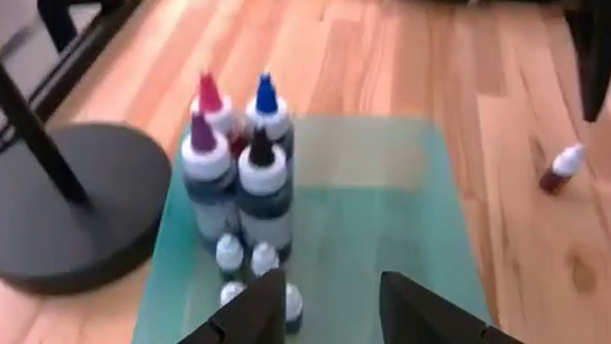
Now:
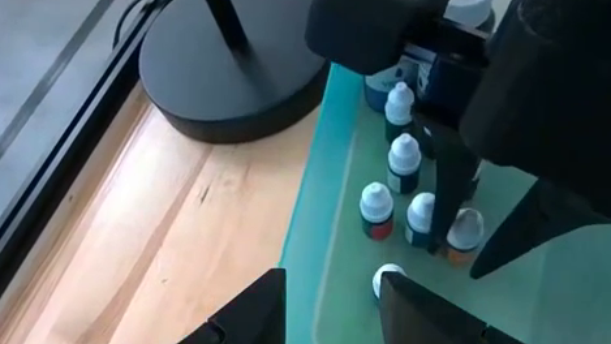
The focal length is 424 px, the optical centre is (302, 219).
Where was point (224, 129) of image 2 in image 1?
[57, 282]
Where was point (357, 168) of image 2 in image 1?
[195, 311]
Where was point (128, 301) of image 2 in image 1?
out of view
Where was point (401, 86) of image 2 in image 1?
[227, 237]
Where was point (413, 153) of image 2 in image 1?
hidden
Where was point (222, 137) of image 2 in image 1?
[55, 289]
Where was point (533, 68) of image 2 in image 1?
moved
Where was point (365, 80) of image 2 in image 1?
[198, 227]
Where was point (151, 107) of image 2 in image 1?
out of view
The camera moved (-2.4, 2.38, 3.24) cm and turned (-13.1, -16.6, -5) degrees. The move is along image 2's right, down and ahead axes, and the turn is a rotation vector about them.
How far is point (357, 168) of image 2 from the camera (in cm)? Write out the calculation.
Match in image 1: (195, 311)
Lens distortion: small
Without the rotation = (195, 311) rotated by (13.1, 16.6, 5) degrees = (318, 207)
Disparity in x = 318 - 357 = -39 px
Pixels from centre = 318 - 302 = 16 px
Depth = (focal length · move right - pixels from centre · move ahead) / disparity = (424 · (-2.4) - 16 · 3.24) / (-39) = (-1017.6 - 51.84) / (-39) = -1069.44 / (-39) = 27.4 cm
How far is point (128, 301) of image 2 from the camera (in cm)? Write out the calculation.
Match in image 1: out of view, so can't triangulate
Estimated depth ≈ 27.1 cm
